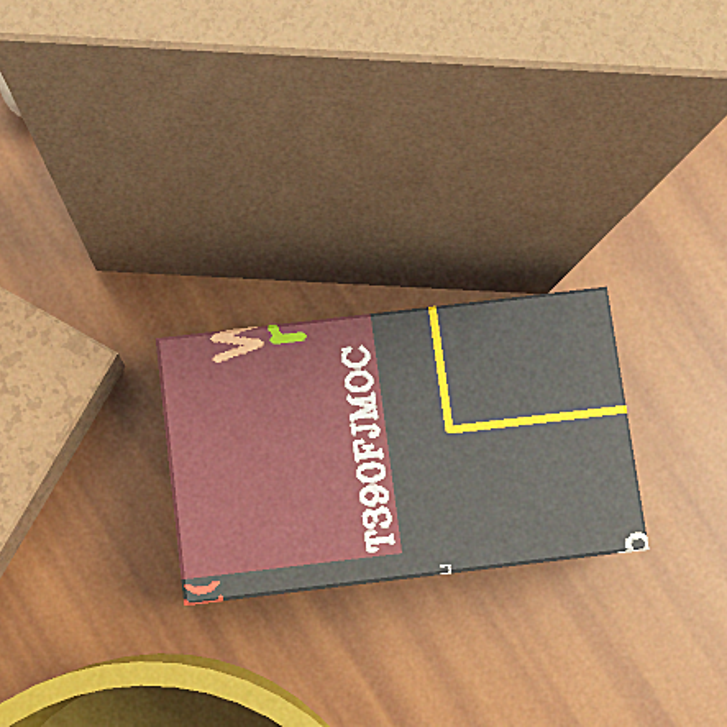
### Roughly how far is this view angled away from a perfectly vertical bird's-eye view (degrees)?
10 degrees

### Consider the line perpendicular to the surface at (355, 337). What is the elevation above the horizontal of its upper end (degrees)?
90 degrees

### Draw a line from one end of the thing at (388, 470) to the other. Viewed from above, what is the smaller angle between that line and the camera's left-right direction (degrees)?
7 degrees

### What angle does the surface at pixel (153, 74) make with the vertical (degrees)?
0 degrees

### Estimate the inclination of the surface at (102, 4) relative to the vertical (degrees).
90 degrees

